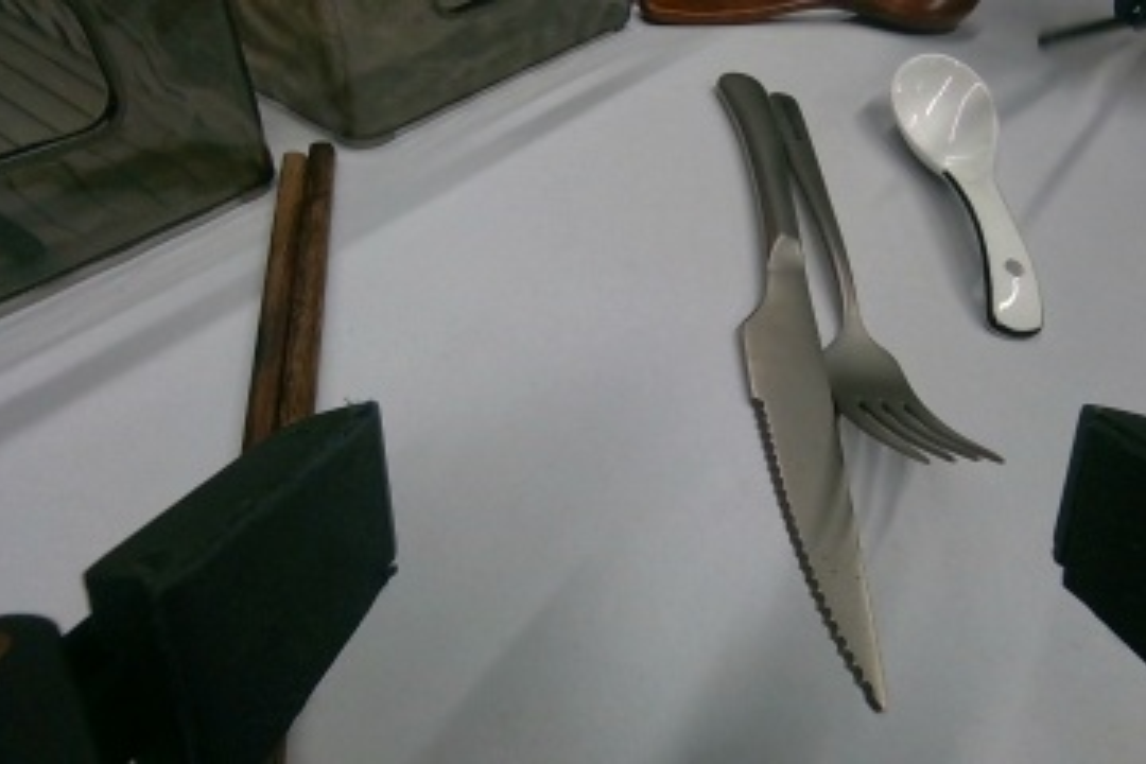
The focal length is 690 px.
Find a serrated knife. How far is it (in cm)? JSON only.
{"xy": [781, 342], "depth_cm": 18.2}
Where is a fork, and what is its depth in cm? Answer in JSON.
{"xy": [880, 405], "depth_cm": 17.2}
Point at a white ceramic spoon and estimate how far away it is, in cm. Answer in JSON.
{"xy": [940, 93], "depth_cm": 26.1}
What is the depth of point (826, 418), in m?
0.167
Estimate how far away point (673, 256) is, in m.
0.202
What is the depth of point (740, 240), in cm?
21.2
